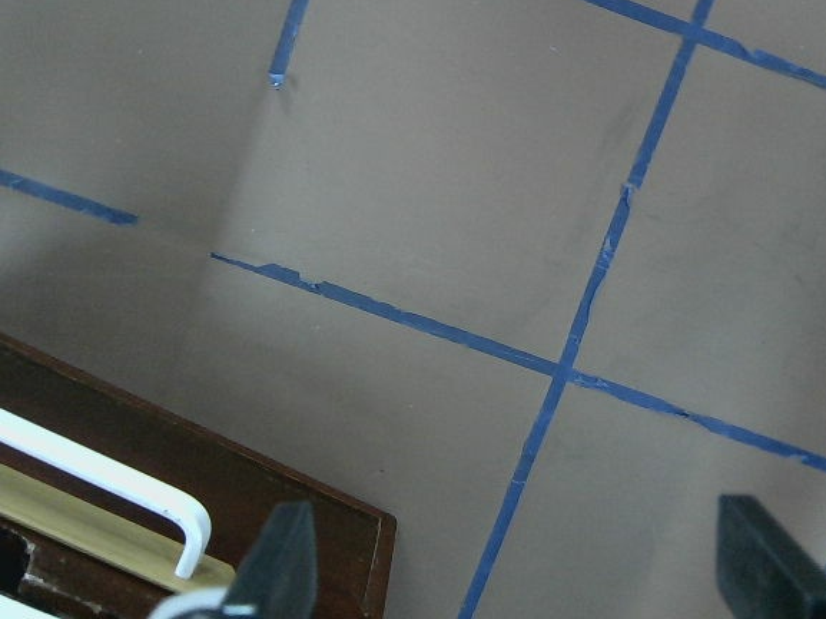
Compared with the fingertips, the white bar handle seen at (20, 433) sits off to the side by 21 cm to the left.
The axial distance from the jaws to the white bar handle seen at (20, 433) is 13 cm.
